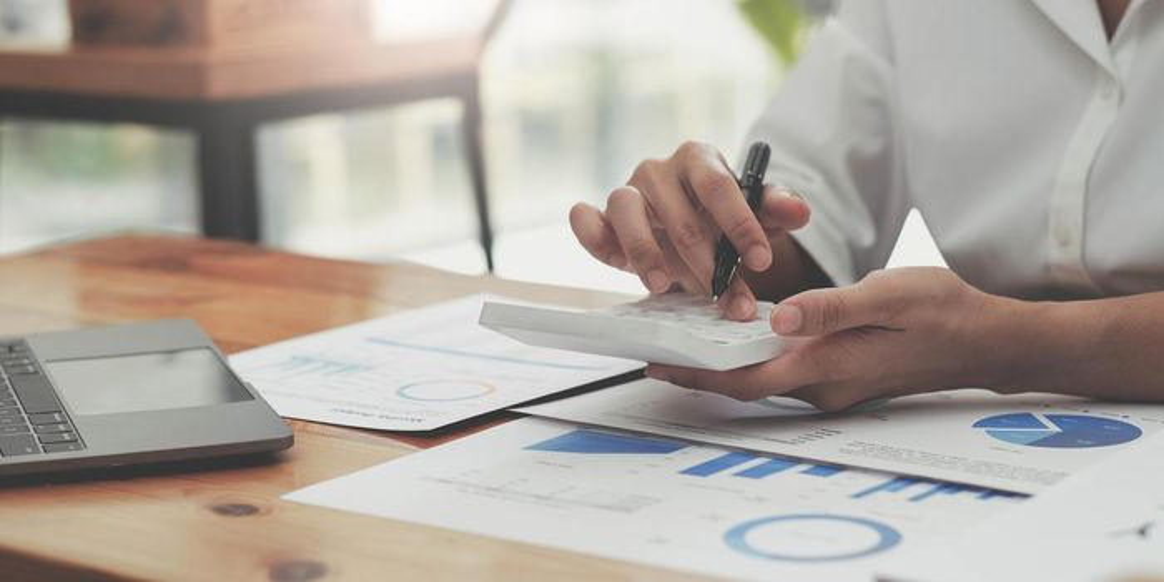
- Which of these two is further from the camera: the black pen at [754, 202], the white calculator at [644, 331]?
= black pen
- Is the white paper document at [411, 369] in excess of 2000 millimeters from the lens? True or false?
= False.
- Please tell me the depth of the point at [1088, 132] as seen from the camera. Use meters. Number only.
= 1.476
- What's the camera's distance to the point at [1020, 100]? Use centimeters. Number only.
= 152.3
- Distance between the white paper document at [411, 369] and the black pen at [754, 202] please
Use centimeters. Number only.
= 21.5
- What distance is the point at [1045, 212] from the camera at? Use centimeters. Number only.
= 150.1
